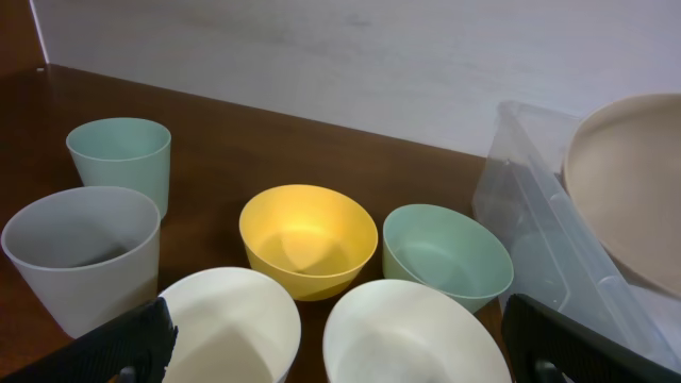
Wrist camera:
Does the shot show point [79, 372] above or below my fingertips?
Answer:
Below.
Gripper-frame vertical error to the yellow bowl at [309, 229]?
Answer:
Down 0.120 m.
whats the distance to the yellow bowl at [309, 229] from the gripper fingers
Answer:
0.267 m.
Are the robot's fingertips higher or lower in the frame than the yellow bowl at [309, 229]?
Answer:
Lower.
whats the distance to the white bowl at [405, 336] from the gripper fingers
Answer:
0.199 m.
